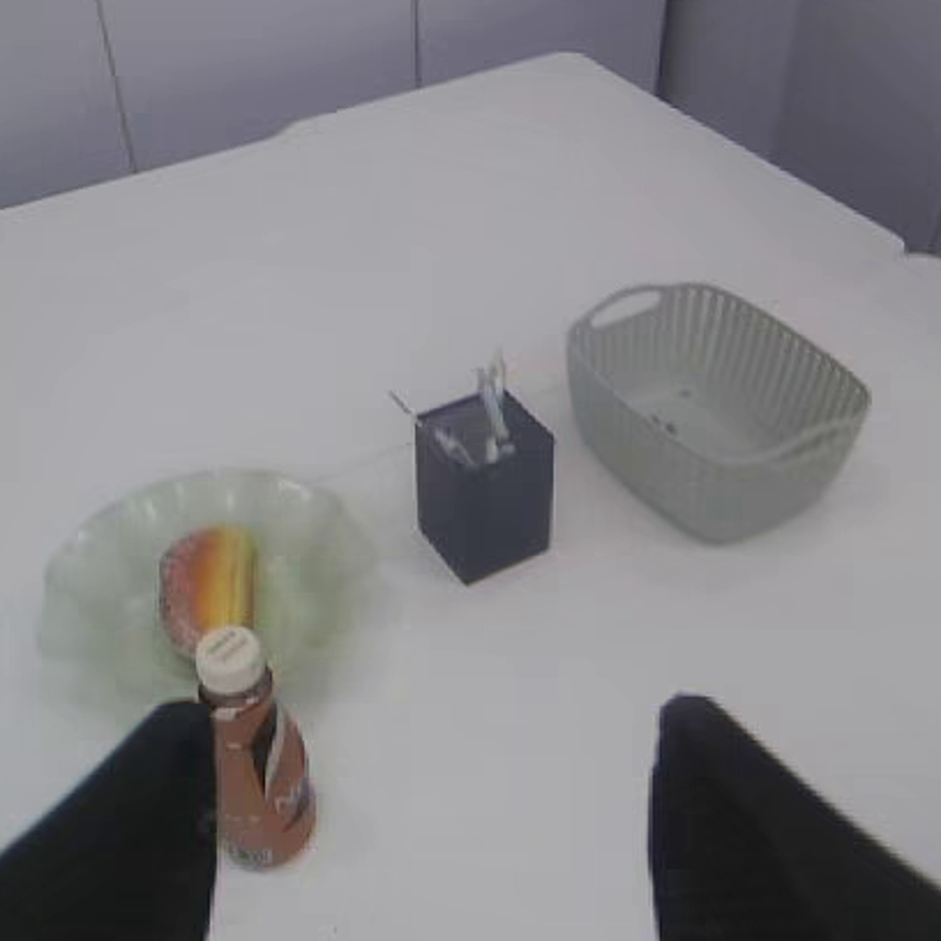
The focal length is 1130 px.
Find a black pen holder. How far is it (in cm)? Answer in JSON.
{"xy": [485, 508], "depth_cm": 75.3}
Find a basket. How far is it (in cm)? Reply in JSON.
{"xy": [725, 420], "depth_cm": 91.8}
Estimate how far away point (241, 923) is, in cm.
62.0
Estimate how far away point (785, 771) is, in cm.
10.1
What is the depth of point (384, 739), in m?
0.705
